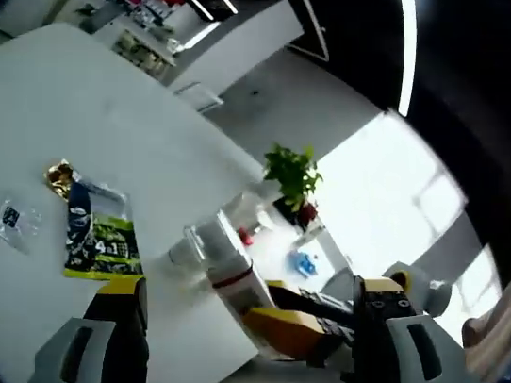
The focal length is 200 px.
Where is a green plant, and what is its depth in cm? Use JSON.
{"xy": [293, 169], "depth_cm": 102.7}
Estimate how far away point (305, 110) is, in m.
2.597
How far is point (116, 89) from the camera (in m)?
0.468
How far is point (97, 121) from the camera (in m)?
0.330
